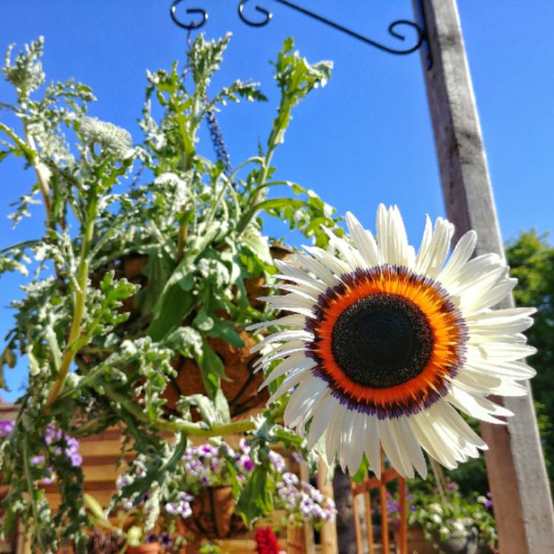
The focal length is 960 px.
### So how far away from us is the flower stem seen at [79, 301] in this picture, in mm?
Roughly 454 millimetres.

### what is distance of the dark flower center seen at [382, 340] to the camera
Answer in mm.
That's 235 millimetres.

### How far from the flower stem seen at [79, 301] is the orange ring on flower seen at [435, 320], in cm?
The distance is about 24.9 centimetres.

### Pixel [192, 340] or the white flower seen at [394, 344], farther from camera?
pixel [192, 340]

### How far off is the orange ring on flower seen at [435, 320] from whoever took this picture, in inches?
Looks like 9.6 inches.

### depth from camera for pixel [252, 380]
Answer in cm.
54.0 centimetres from the camera.

